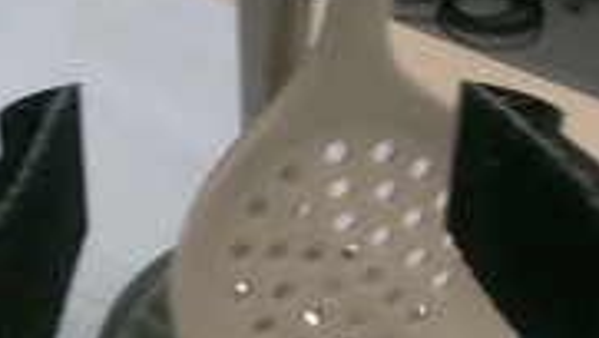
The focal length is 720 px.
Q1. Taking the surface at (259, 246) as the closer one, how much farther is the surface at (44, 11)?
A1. 27.6 cm

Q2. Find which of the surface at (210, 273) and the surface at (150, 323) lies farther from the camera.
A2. the surface at (150, 323)

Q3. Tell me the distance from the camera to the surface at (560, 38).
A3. 157.4 cm

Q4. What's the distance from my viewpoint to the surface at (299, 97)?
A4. 18.0 cm

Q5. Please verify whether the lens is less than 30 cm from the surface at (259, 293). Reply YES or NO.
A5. YES

